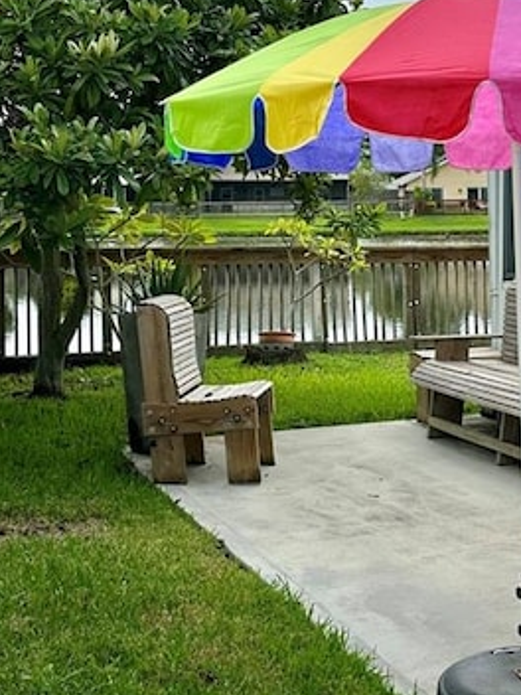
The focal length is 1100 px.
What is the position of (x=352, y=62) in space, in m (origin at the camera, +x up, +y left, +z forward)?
(0.68, -0.22, 2.57)

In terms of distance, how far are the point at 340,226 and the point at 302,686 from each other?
220 inches

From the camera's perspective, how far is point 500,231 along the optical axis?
25.1 feet

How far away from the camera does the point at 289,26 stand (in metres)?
6.57

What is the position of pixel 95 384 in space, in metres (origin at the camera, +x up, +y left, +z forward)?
(-0.27, 1.28, 8.81)

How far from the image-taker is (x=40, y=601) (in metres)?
4.04

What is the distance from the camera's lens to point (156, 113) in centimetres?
560

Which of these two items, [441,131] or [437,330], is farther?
[437,330]

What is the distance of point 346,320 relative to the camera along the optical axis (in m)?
10.7

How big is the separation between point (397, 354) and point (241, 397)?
506 centimetres

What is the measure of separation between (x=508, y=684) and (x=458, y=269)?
7.64 meters

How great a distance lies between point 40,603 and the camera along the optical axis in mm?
4027

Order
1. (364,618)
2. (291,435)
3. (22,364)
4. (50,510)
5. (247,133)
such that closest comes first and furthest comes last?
(247,133)
(364,618)
(50,510)
(291,435)
(22,364)

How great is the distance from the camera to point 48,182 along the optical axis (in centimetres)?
500

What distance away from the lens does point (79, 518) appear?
5185 mm

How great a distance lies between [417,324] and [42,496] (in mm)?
5930

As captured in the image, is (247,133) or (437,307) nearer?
(247,133)

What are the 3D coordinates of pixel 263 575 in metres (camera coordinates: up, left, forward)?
(-0.88, -0.02, 4.40)

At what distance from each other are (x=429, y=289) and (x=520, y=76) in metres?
8.42

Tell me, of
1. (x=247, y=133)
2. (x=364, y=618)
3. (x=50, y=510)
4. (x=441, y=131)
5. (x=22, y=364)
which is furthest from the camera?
(x=22, y=364)

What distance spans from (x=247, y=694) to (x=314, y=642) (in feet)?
1.38

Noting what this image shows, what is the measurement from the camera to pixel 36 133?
5.01m

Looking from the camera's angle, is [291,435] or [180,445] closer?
[180,445]
